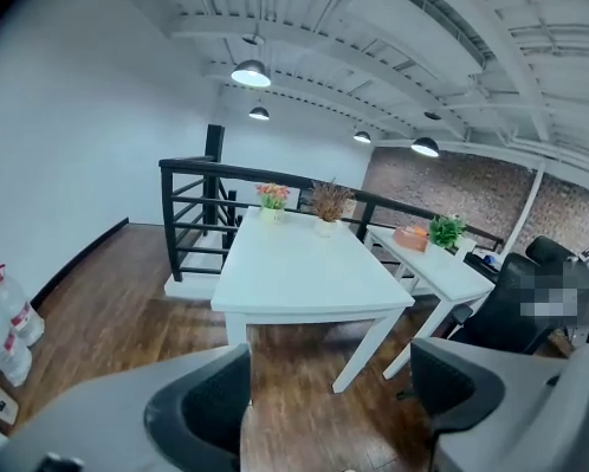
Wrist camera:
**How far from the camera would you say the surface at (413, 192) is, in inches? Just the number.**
188.4

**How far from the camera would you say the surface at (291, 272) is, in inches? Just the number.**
22.0

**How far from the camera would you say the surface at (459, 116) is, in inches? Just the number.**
100.0

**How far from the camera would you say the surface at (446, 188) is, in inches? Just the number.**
144.1

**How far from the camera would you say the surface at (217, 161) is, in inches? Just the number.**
82.1

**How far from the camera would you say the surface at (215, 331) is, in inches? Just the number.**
44.1

